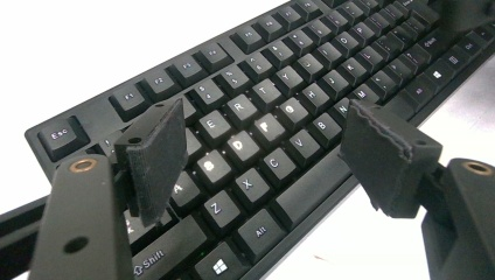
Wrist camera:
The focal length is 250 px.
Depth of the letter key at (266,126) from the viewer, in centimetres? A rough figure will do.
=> 14 centimetres
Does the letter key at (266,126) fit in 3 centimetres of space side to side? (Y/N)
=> Y
